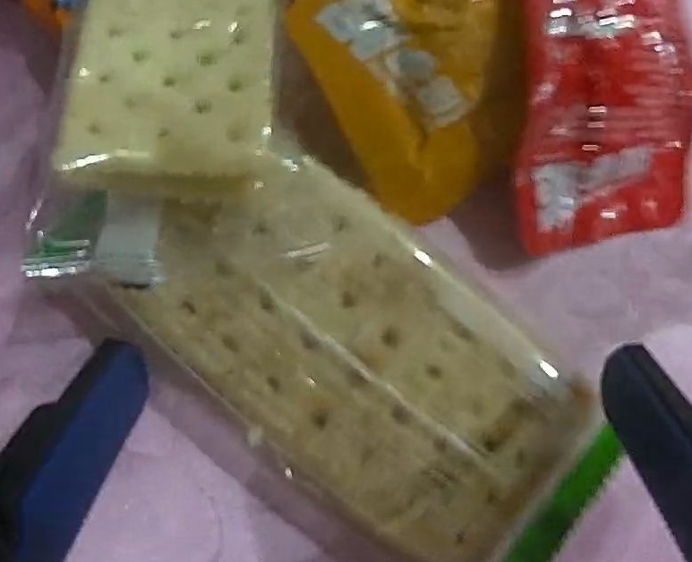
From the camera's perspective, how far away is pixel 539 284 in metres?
0.121

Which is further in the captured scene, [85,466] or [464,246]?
[464,246]

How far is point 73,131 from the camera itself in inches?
3.35

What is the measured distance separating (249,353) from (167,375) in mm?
21

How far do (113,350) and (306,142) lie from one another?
58mm

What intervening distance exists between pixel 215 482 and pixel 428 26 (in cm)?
10.2

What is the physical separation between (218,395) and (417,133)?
0.209 ft

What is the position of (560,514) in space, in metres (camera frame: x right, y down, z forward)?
(0.043, 0.050, 0.101)

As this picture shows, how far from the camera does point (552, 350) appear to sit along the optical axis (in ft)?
0.392

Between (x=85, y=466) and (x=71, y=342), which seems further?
(x=71, y=342)

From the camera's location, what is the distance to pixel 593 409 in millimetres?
109

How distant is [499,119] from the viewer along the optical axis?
101mm

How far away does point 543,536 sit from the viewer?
100 mm

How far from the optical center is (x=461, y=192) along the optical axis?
109mm

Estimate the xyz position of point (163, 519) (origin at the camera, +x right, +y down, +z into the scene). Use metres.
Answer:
(-0.039, 0.052, 0.106)

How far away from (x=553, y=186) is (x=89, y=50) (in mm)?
96

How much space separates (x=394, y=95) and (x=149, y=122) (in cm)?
4.6

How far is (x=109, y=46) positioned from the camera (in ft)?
0.292

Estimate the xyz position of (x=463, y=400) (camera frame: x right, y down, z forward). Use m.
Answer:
(0.022, 0.024, 0.104)

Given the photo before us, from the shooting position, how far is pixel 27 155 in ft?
0.365

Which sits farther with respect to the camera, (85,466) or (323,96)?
(323,96)
